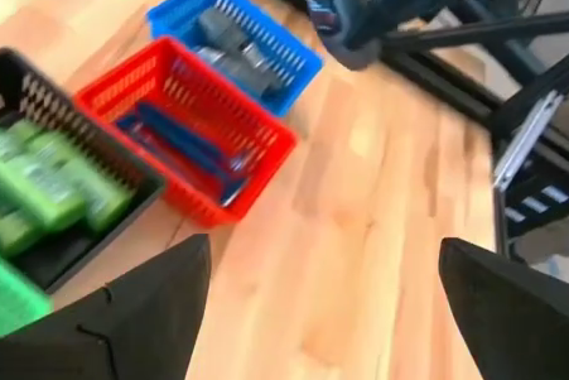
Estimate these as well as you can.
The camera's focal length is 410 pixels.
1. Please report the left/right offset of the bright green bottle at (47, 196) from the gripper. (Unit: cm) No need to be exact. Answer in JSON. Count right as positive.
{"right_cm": -18}
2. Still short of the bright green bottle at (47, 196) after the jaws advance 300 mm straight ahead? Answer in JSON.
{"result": false}
